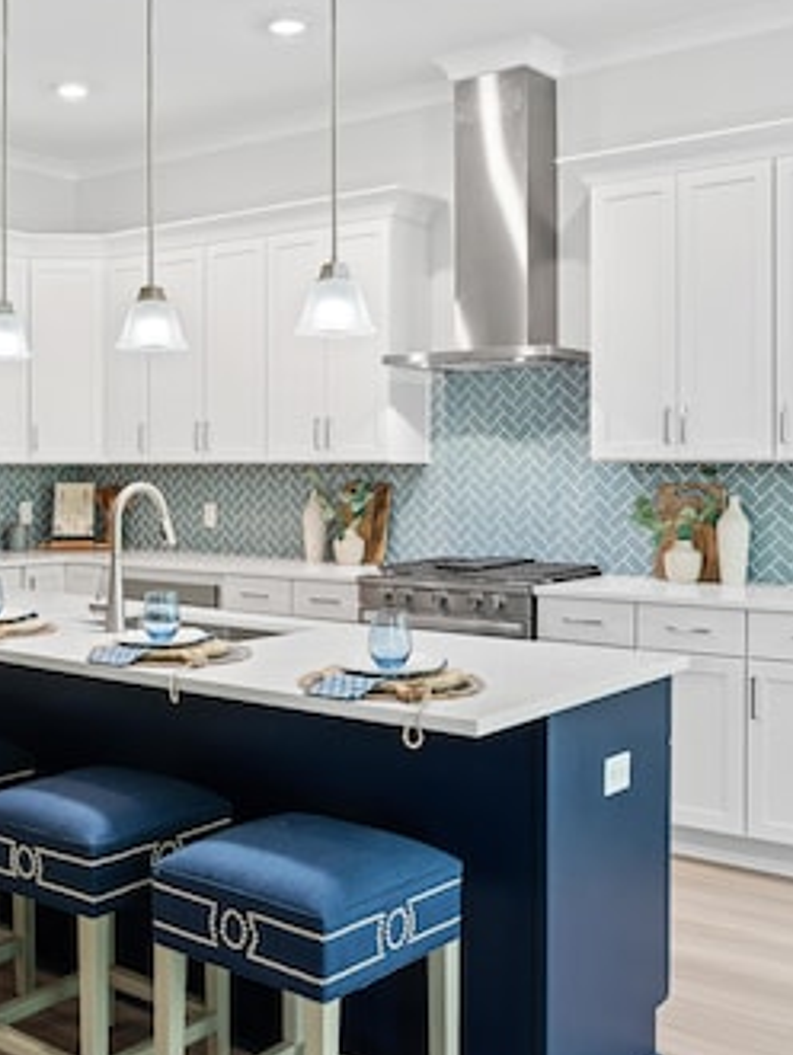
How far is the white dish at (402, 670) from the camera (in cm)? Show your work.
Opposite edges: (340, 666), (448, 664)
Physical size ≈ 22.6 cm
Apparent size = √((448 - 340)² + (666 - 664)²) = 108 px
Focal length ≈ 1340 px
Depth = focal length × physical size / apparent size = 1340 × 22.6 / 108 = 280.4 cm
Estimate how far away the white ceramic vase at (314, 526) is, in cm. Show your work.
Opposite edges: (317, 491), (311, 564)
Physical size ≈ 33.5 cm
Apparent size = √((317 - 311)² + (564 - 491)²) = 73 px
Depth = focal length × physical size / apparent size = 1340 × 33.5 / 73 = 614.9 cm
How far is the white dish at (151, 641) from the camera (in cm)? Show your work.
Opposite edges: (118, 640), (209, 635)
Physical size ≈ 21.3 cm
Apparent size = √((209 - 118)² + (640 - 635)²) = 91 px
Depth = focal length × physical size / apparent size = 1340 × 21.3 / 91 = 313.6 cm
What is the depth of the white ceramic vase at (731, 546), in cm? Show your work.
Opposite edges: (734, 493), (734, 588)
Physical size ≈ 34.8 cm
Apparent size = 588 - 493 = 95 px
Depth = focal length × physical size / apparent size = 1340 × 34.8 / 95 = 490.9 cm
